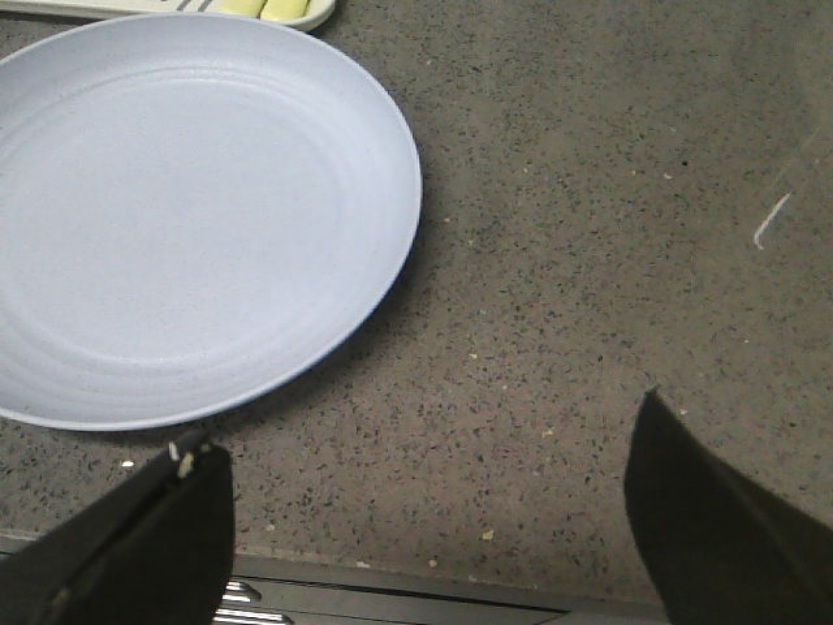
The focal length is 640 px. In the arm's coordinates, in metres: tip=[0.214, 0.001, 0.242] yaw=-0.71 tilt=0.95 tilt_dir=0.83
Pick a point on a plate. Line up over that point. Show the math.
Plate: at (197, 210)
Spot straight below the gripper: (415, 597)
Error right in the image ≈ -0.099 m
Error up in the image ≈ 0.166 m
Image right, in the arm's axes = (cos(yaw), sin(yaw)) = (cos(-0.71), sin(-0.71)) = (0.758, -0.652)
Image up, in the arm's axes = (-sin(yaw), cos(yaw)) = (0.652, 0.758)
Move = error right * image right + error up * image up = -0.099 * (0.758, -0.652) + 0.166 * (0.652, 0.758) = (0.033, 0.190) m
Goal = tip + move = (0.214, 0.001) + (0.033, 0.190) = (0.247, 0.191) m
Length of the move = sqrt(0.033^2 + 0.190^2) = 0.193 m
Lined up already (within 0.02 m)? 0.193 >= 0.02, so no
